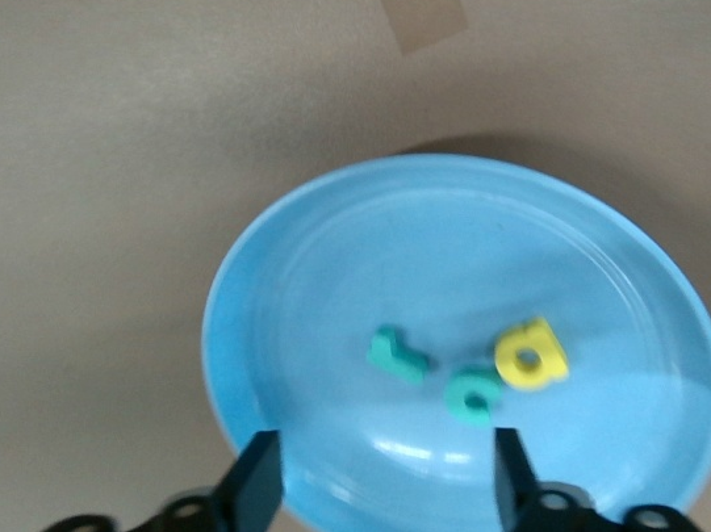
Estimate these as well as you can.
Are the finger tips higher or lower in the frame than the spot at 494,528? higher
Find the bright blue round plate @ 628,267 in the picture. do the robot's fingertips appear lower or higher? lower
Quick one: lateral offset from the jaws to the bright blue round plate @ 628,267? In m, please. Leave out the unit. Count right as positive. 0.081
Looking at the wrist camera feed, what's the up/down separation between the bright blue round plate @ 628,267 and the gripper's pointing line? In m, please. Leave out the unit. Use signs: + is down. -0.059
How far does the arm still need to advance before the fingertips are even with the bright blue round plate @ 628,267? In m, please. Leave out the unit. 0.013
